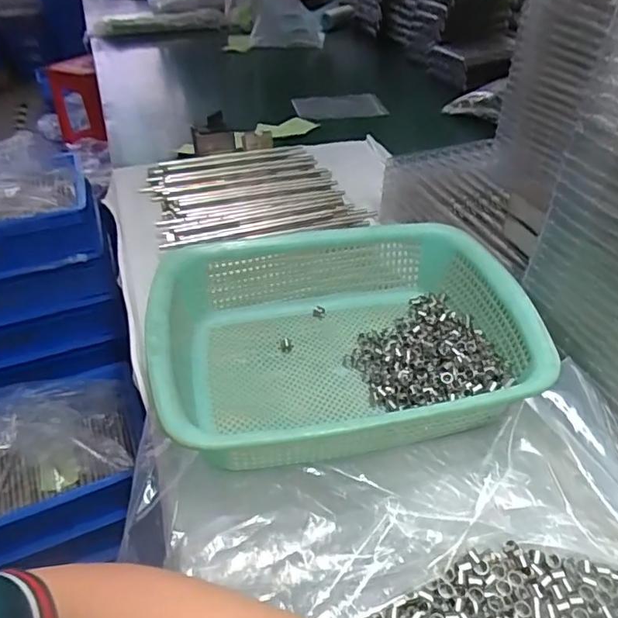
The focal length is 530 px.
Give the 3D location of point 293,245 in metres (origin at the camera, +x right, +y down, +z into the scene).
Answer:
(-0.014, -0.059, 0.501)

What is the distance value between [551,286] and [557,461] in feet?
0.45

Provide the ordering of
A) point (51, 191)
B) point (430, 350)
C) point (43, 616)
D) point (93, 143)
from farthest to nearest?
point (93, 143) → point (51, 191) → point (430, 350) → point (43, 616)

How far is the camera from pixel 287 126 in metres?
0.98

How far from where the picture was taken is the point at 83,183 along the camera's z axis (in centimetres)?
119.6

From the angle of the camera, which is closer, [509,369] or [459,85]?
[509,369]

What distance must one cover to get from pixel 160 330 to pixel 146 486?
114 millimetres

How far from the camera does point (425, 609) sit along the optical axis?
306 mm

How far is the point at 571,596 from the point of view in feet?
1.01

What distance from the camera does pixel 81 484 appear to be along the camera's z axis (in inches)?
36.50

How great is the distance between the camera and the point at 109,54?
1.66m

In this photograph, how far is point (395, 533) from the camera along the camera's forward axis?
0.34 metres

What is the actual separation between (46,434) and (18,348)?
0.30m

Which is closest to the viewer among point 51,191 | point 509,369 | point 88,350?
point 509,369

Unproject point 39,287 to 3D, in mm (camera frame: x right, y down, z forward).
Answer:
(-540, -42, 1102)

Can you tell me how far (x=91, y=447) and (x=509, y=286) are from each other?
78.9 cm

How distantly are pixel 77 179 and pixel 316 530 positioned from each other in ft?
3.51

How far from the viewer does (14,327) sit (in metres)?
1.12

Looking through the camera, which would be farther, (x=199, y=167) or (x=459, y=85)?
(x=459, y=85)

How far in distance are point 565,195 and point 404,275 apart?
18.8cm

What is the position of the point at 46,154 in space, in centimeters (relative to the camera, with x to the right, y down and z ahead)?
(-54.8, -32.1, 116.4)

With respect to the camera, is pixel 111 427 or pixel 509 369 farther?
pixel 111 427

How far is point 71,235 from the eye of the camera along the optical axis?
1072mm
